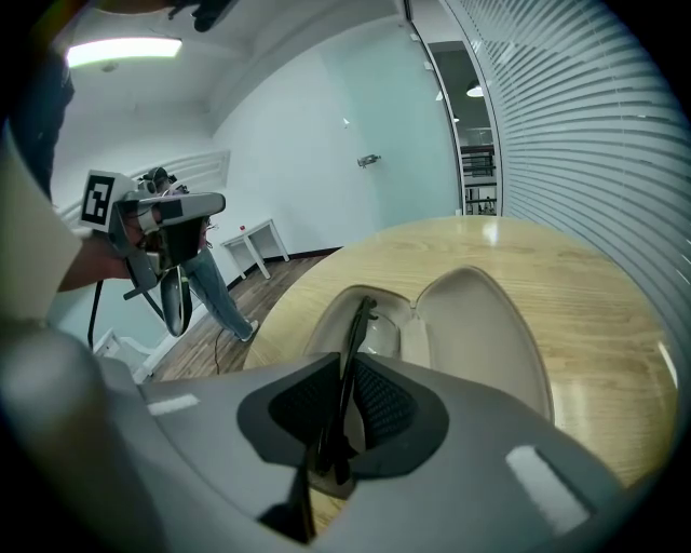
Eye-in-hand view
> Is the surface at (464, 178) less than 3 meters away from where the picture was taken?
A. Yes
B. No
A
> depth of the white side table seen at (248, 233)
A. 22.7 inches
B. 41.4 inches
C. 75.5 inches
C
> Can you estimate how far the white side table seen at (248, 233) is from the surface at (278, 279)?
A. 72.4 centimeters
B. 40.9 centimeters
A
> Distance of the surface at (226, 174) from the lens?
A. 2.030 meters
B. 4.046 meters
A
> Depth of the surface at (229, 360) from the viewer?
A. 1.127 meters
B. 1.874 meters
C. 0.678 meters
A
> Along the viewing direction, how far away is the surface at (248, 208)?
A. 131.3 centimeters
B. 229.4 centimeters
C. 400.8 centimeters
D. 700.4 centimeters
B
